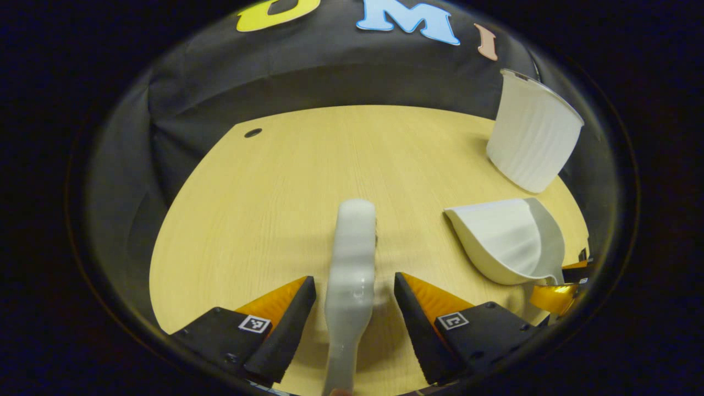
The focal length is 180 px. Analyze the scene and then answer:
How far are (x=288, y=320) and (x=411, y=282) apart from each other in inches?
3.43

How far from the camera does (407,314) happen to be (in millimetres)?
83

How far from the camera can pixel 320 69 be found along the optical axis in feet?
1.137

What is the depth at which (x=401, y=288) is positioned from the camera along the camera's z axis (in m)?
0.106

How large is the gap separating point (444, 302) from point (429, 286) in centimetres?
2.3

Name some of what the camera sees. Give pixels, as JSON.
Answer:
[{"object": "dustpan", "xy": [509, 242]}, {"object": "small white broom", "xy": [352, 258]}]

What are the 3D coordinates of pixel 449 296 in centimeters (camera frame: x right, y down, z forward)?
(6.2, 7.0, 8.1)

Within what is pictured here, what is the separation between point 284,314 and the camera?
0.234 ft

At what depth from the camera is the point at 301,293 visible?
0.098 metres

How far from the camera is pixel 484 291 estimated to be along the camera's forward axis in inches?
5.04

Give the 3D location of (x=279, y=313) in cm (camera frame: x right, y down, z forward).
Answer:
(-4.0, 7.2, 7.1)

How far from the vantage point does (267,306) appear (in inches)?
2.99

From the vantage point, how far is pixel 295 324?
72mm
